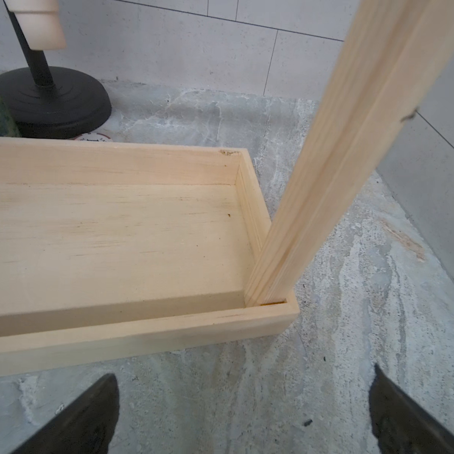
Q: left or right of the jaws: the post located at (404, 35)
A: Right.
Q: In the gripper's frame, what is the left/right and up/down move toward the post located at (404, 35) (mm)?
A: Right by 37mm, up by 101mm.
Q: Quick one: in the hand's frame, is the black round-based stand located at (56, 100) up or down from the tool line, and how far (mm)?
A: Up by 92mm.
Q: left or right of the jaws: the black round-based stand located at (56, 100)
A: Left.
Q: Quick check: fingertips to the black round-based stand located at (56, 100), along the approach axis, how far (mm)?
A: 233mm.
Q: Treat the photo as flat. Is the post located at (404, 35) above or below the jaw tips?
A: Above.
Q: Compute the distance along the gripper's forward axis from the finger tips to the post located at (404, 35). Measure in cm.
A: 1.0cm.
